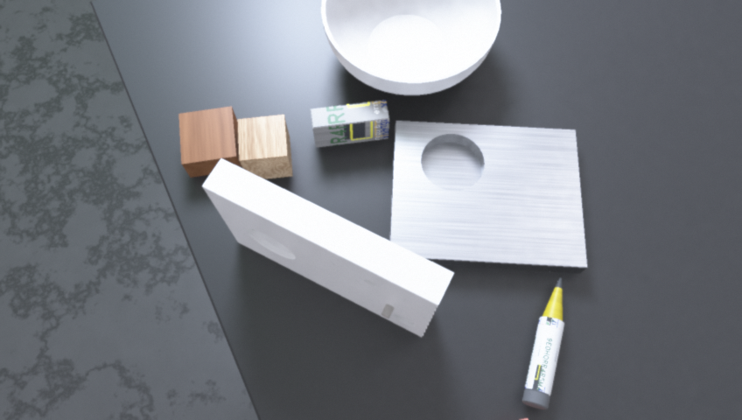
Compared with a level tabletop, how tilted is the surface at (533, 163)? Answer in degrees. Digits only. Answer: 0
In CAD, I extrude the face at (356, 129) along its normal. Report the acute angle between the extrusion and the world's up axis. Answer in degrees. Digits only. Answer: 90
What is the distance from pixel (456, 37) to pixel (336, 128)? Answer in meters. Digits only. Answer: 0.157
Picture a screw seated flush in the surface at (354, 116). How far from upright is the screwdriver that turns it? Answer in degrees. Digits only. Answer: 0
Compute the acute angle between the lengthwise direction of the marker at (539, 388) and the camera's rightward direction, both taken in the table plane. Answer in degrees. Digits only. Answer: 72
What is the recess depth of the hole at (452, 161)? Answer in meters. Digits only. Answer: 0.015
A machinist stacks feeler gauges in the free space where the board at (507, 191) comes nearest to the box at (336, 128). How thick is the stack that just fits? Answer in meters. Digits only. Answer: 0.006
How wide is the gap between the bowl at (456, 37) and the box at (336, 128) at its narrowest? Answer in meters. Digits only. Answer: 0.008
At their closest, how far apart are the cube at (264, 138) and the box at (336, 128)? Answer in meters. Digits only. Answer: 0.022
